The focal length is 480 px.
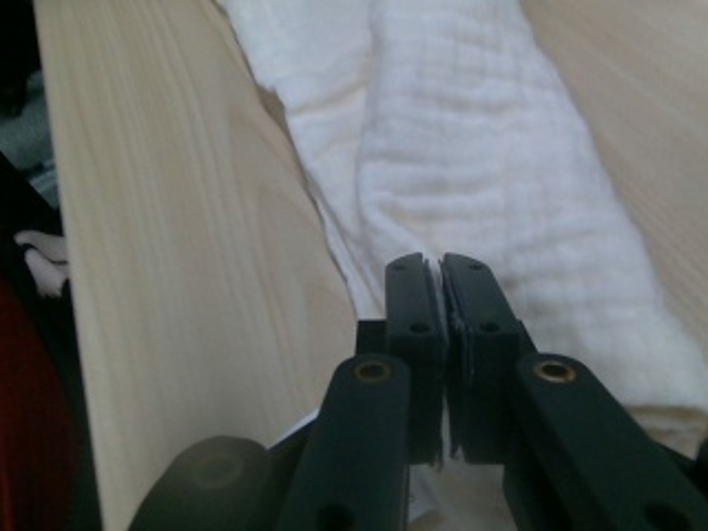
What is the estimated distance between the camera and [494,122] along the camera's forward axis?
13.2cm

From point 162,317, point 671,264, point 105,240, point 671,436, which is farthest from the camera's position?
point 105,240

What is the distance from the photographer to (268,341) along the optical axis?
0.13 meters

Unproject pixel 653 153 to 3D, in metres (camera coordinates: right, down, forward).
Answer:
(0.084, -0.031, 0.128)

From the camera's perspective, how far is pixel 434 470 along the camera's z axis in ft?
0.30

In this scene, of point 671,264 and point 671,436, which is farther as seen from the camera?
point 671,264

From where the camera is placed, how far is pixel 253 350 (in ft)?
0.44

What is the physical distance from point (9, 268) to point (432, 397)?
28.0cm

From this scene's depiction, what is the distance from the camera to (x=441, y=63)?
15.4 centimetres

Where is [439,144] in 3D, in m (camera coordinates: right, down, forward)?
(0.023, -0.033, 0.130)

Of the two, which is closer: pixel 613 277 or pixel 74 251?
pixel 613 277

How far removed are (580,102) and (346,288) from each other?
0.09 metres

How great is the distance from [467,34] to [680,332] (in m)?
0.12

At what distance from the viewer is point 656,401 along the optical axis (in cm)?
7.9

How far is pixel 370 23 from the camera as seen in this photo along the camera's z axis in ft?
0.60

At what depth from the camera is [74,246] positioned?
0.17m

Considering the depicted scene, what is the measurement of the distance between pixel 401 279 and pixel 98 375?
0.339 feet

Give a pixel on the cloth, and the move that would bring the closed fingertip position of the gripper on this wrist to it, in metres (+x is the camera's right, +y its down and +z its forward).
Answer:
[476,155], offset (0.015, -0.035, 0.013)
